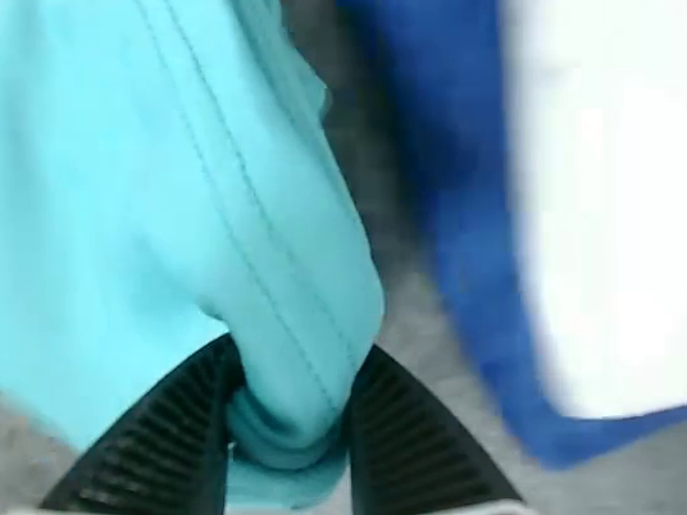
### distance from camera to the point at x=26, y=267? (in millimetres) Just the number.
178

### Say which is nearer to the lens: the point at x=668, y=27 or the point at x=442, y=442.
point at x=442, y=442

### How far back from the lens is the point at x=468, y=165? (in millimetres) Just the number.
159

